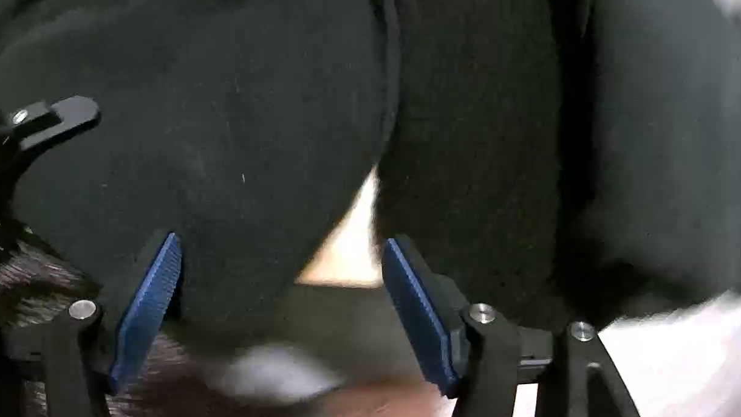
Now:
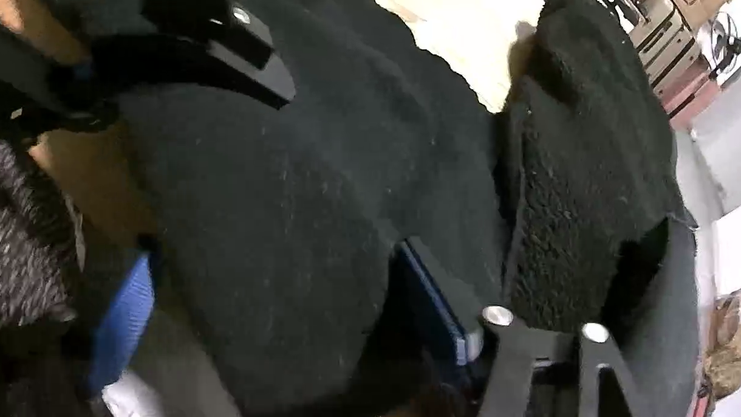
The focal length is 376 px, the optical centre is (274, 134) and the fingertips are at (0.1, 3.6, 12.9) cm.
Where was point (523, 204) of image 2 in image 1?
out of view
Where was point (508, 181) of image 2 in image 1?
out of view
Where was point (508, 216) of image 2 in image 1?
[379, 12]
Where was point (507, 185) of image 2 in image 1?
out of view
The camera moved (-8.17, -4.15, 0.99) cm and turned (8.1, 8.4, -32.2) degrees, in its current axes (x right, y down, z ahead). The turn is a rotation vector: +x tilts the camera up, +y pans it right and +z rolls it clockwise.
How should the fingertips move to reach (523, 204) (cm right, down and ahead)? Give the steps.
Match in image 1: out of view, so can't triangulate
Estimated depth ≈ 17.7 cm
Right of the camera ≈ 14.2 cm
Down from the camera ≈ 4.0 cm
Offset = (right, down, depth) - fingertips = (14.2, 4.0, 17.7) - (0.1, 3.6, 12.9) = (14.1, 0.4, 4.8) cm
If I closed now, would that point be between the fingertips? no
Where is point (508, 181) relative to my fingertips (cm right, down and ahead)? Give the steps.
Match in image 1: out of view, so can't triangulate
Estimated depth ≈ 18.8 cm
Right of the camera ≈ 13.7 cm
Down from the camera ≈ 2.7 cm
Offset = (right, down, depth) - fingertips = (13.7, 2.7, 18.8) - (0.1, 3.6, 12.9) = (13.6, -0.9, 5.9) cm
If I closed now, would that point be between the fingertips? no
